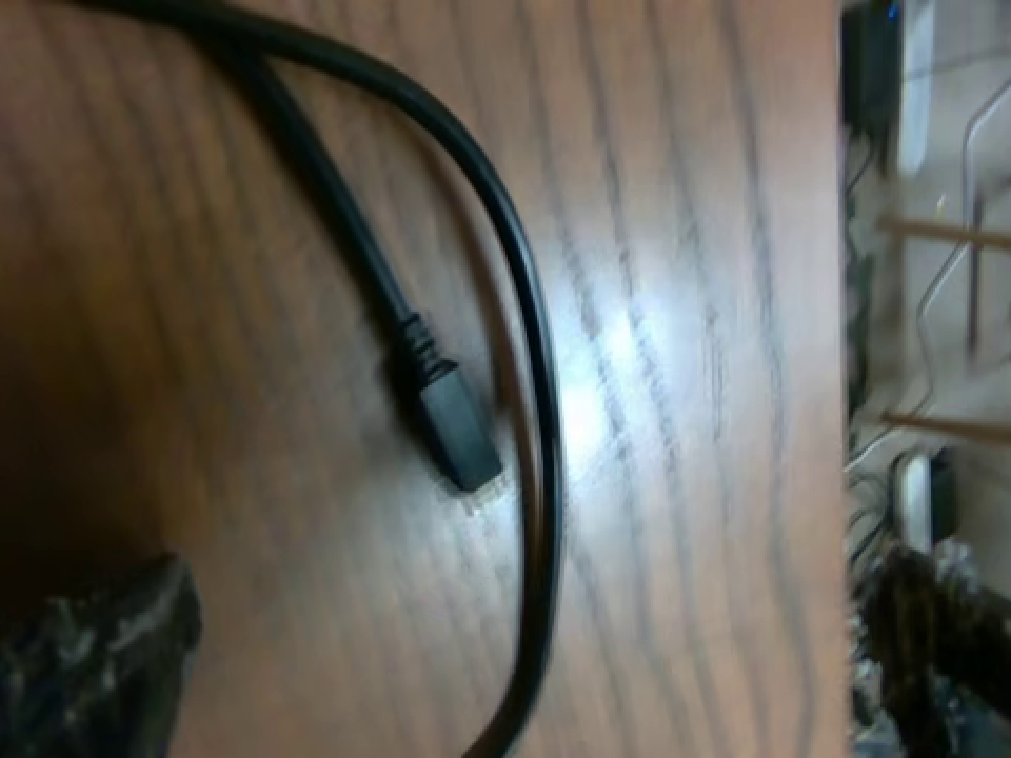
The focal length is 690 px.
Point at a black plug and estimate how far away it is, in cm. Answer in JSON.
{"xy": [451, 422], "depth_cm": 11.3}
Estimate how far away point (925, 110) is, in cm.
129.8
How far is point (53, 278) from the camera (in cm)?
8.7
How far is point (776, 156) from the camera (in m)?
0.14
